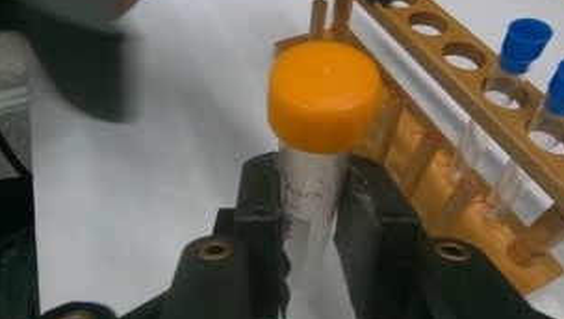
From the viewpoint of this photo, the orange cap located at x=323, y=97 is 6 cm away.
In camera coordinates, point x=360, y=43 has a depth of 33 cm.
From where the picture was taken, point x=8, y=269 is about 31 cm away.
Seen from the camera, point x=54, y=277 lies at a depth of 22 cm.
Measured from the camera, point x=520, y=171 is 20 cm away.
